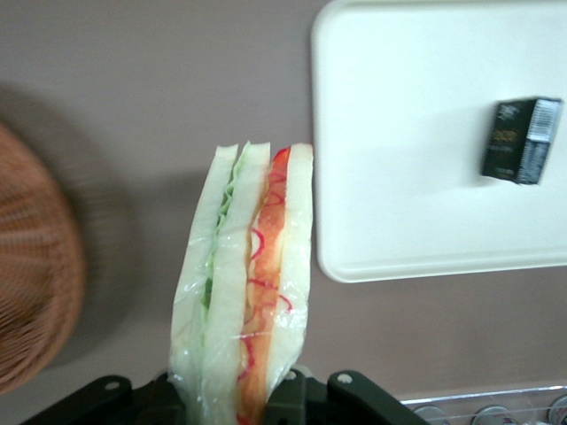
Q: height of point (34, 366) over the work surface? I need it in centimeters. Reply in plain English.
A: It's 5.4 cm up.
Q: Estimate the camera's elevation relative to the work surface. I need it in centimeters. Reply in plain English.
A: It's 33.5 cm up.
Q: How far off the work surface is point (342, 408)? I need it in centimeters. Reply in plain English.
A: Its height is 25.0 cm.
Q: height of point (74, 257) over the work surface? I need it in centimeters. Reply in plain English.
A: Its height is 5.1 cm.
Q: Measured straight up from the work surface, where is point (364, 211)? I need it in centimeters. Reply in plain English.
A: It's 0.0 cm up.
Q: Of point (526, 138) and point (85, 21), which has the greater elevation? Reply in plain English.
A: Point (526, 138) is higher.
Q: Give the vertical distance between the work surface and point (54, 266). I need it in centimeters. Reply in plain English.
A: Its height is 1.8 cm.
